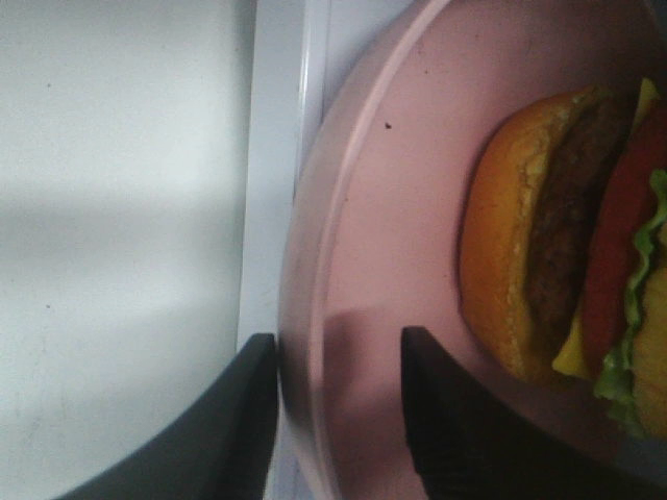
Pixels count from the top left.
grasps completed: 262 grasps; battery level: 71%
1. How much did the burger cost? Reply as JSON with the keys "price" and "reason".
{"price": null, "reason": "The photo doesn't show what the burger cost, so I can't tell."}
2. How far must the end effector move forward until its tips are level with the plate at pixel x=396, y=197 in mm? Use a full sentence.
In the gripper's forward direction, the gap from the tips to the plate at pixel x=396, y=197 measures 56 mm.
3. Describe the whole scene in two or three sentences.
A close-up view shows a pink, round-edged dish with a burger on it, turned on its side and cut off by the right edge of the picture. Two dark gripper fingers reach in from the bottom, one on each side of the dish's rim. A plain whitish surface fills the left side.
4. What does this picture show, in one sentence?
The picture shows a dark gripper with its fingers around the rim of a pink dish that holds a burger.
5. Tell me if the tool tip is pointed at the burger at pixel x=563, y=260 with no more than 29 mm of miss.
no
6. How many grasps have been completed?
262 grasps have been completed.
